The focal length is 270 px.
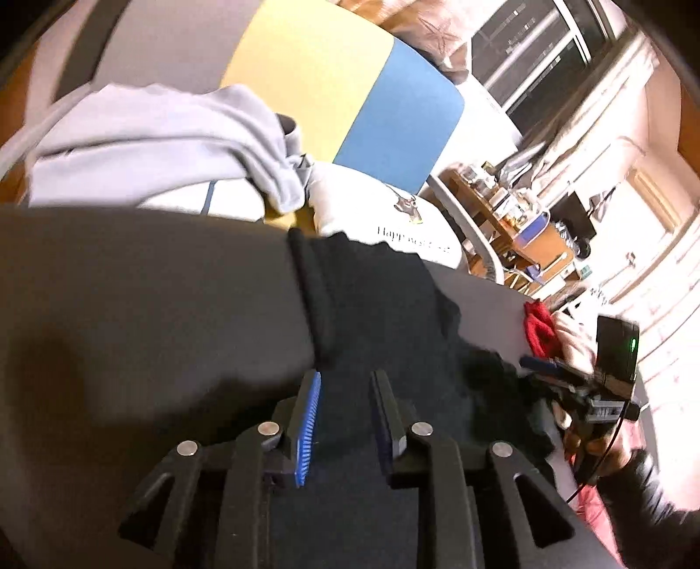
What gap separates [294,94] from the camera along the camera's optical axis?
536mm

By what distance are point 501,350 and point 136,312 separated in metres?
0.460

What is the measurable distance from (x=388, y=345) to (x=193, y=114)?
534 mm

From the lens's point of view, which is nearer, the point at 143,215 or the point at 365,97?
the point at 143,215

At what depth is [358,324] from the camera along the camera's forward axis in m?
0.236

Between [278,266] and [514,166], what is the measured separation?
1.621 m

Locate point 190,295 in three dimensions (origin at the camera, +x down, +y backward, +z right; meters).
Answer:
(-0.006, -0.175, -0.112)

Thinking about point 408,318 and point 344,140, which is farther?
point 344,140

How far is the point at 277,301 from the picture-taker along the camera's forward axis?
216mm

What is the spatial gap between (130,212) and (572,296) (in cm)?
307.4

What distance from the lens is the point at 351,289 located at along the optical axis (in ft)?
0.841

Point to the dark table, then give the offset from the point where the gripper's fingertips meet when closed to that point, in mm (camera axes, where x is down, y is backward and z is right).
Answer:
[131, 280], offset (-52, -22, -155)

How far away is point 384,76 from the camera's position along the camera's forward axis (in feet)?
1.851

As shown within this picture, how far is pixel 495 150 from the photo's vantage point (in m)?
1.164

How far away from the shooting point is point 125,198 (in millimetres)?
288

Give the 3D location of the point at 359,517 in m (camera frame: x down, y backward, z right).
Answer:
(0.125, -0.123, 0.009)

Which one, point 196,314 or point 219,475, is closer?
point 219,475

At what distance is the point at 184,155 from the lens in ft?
1.116
